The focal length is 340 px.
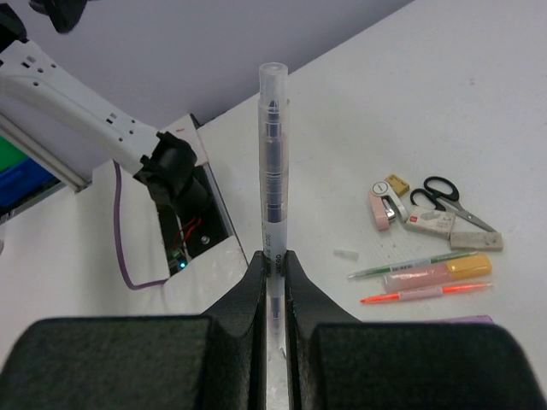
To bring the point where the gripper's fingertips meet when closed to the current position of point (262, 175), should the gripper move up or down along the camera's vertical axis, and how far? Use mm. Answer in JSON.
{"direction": "up", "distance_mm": 30}

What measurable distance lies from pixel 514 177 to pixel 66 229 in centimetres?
81.0

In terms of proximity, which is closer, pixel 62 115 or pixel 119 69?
pixel 62 115

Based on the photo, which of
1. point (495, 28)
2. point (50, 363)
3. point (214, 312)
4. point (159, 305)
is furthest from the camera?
point (495, 28)

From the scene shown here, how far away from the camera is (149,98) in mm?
728

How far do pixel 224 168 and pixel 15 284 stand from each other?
1.575 ft

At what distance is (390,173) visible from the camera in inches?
19.76

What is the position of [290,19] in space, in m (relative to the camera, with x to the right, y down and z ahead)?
(0.021, -0.412, 0.719)

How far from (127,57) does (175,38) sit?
0.102m

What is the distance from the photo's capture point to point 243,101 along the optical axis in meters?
0.811

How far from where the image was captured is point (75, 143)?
2.381 ft

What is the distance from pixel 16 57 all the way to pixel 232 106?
472 mm

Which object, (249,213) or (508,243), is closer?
(508,243)

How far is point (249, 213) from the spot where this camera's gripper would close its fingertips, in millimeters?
410

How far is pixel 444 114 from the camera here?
0.529 metres

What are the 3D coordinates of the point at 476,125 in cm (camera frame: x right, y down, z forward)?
(29.3, -12.7, 49.6)

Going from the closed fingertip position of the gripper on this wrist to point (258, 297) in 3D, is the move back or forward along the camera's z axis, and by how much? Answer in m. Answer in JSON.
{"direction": "back", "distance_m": 0.058}

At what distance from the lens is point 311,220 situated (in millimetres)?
505

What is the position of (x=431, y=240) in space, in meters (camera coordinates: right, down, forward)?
(0.190, 0.038, 0.422)

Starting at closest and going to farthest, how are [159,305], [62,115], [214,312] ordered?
[214,312], [62,115], [159,305]

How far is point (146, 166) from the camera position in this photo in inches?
18.41

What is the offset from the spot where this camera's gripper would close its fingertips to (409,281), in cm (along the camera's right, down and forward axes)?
(15.3, 6.6, 24.4)

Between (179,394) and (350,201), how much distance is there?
48.4cm

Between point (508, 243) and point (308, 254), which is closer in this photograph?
point (508, 243)

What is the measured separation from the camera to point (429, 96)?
1.849 ft

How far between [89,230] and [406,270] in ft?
1.993

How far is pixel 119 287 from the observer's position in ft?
1.844
